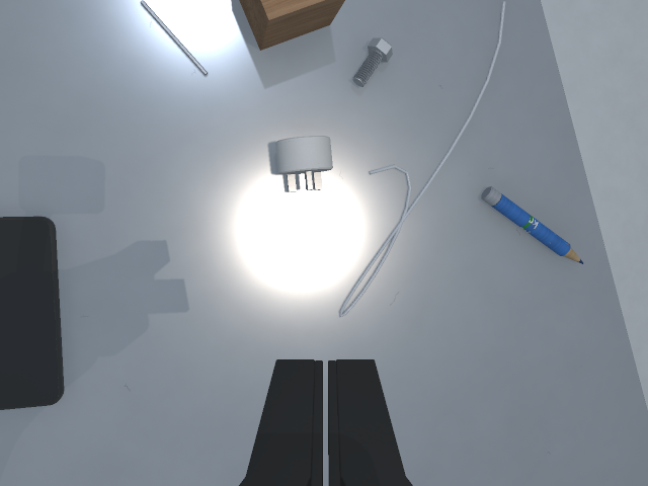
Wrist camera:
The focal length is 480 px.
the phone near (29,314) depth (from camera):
14.2 inches
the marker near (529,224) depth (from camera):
17.5 inches
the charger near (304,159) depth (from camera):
14.5 inches
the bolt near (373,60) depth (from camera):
15.8 inches
